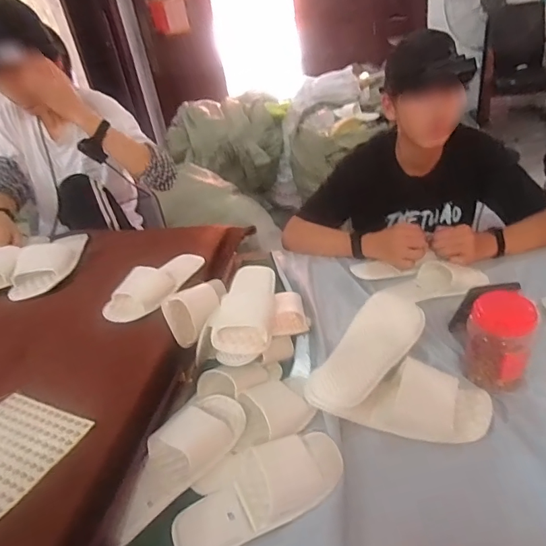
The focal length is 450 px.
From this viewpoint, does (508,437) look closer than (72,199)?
Yes

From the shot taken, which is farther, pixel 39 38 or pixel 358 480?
pixel 39 38

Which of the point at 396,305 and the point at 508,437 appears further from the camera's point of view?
the point at 396,305

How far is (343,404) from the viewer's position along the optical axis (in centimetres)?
66.4

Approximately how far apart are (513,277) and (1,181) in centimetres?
134.3

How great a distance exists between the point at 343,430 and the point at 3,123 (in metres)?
1.19

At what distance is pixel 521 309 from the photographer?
2.091ft

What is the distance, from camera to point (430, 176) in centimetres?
121.0

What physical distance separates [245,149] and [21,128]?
1679 millimetres

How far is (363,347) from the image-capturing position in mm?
731

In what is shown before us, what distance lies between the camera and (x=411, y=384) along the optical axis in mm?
640

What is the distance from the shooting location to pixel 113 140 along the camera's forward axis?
1149 mm

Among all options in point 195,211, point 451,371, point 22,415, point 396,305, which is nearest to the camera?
point 22,415

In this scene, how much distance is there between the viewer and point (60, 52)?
3.779 ft

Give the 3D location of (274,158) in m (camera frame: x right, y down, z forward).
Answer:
(0.016, -0.729, 2.890)

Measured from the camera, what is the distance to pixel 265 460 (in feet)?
1.80

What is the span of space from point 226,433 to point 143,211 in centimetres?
102.6

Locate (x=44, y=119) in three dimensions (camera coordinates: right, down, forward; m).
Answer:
(-0.601, -0.404, 1.238)

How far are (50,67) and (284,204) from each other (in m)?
1.98

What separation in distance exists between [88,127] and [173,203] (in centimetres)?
96.7

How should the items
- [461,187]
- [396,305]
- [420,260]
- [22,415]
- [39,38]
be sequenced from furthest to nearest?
[461,187]
[39,38]
[420,260]
[396,305]
[22,415]

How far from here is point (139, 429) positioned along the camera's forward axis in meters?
0.63

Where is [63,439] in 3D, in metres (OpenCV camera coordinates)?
(-0.267, 0.214, 0.578)
